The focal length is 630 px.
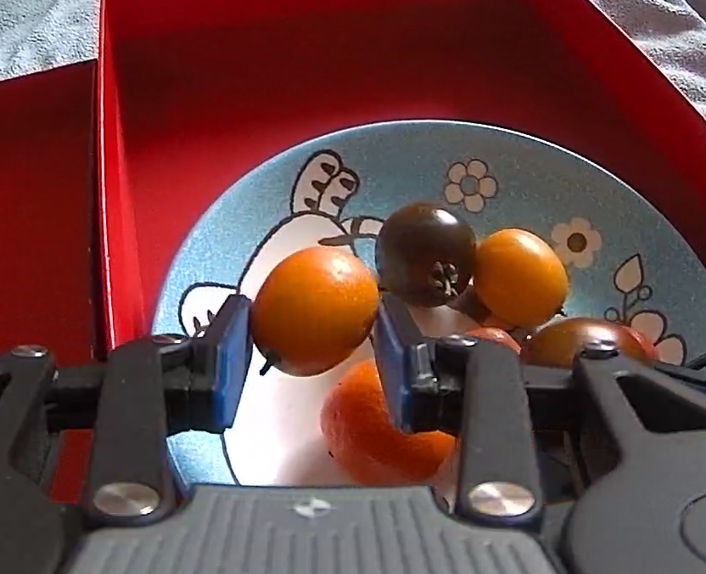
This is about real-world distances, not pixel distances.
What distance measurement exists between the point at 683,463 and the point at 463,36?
304mm

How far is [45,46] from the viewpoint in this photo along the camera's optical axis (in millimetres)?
352

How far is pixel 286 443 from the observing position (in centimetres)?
20.7

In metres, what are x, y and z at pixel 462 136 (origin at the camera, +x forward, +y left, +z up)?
(0.266, -0.048, 0.064)

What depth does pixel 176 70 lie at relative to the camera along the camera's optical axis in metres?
0.30

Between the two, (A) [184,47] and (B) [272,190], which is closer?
(B) [272,190]

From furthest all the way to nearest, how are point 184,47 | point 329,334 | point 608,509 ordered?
1. point 184,47
2. point 329,334
3. point 608,509

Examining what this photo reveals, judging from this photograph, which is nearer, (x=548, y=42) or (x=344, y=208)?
(x=344, y=208)

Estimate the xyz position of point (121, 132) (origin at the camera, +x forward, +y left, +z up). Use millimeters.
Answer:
(276, 108, 69)

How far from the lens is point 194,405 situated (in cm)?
10.4

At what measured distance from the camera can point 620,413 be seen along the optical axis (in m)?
0.08

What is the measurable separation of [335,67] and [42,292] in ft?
0.60

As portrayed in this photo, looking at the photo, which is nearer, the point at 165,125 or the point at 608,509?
the point at 608,509

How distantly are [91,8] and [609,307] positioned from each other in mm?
370

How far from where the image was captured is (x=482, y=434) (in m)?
0.08

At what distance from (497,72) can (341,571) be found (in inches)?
11.93

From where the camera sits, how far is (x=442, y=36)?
12.81 inches

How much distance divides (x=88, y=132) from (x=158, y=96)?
39 mm

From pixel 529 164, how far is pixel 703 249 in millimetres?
87

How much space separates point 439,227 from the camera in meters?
0.22

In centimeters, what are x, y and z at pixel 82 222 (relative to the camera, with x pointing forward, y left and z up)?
(25.6, 11.6, 2.5)

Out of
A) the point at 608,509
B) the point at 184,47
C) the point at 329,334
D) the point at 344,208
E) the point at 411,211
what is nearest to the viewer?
the point at 608,509

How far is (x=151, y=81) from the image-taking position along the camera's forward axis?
0.29m
